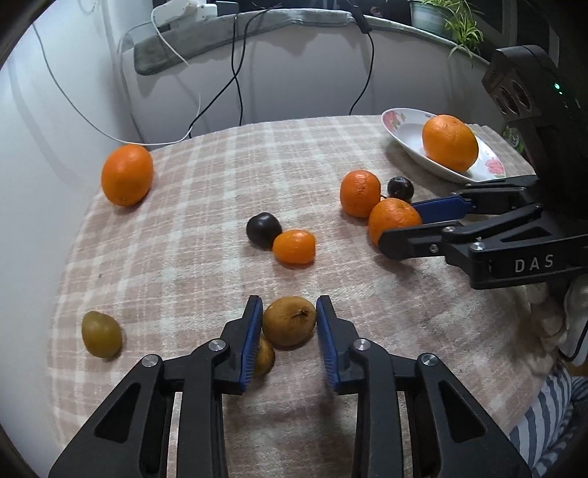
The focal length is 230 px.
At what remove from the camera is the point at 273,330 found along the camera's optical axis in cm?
10.7

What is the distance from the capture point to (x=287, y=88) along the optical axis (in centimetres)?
38.5

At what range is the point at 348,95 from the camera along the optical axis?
41.2cm

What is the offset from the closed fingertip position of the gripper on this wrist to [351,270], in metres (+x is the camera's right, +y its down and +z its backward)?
(0.041, -0.018, -0.016)

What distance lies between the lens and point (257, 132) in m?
0.269

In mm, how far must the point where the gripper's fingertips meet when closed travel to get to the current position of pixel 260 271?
31

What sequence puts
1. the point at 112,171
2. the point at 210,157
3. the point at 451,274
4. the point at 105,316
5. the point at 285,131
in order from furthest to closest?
the point at 285,131 > the point at 210,157 > the point at 112,171 > the point at 451,274 > the point at 105,316

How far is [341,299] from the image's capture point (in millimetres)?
133

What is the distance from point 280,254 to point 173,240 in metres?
0.094

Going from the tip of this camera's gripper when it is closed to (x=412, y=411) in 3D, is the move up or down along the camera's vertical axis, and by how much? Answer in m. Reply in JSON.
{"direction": "down", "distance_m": 0.024}

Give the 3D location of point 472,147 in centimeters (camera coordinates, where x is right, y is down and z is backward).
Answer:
(19.3, -10.3, -16.4)

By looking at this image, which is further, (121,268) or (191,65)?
(191,65)

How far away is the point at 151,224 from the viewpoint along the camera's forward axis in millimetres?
185

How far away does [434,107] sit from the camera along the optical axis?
0.443 metres

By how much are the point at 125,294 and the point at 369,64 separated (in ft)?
1.855

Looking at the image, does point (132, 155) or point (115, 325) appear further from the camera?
point (132, 155)

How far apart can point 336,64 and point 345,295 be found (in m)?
0.460

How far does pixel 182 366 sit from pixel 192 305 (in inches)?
2.83

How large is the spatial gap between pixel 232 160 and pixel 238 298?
164 millimetres

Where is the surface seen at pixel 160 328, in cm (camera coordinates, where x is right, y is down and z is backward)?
(-8.5, 5.6, -12.5)

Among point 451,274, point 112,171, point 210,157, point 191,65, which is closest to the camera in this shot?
point 451,274

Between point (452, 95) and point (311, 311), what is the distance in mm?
701

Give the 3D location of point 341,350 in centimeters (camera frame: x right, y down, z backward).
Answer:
(1.9, 3.9, -7.6)

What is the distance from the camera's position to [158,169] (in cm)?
24.3

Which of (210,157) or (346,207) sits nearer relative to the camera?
(346,207)

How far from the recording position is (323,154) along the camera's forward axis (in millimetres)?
233

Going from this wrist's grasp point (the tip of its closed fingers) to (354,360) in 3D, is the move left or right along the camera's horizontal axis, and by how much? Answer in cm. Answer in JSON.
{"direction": "right", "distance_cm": 2.4}
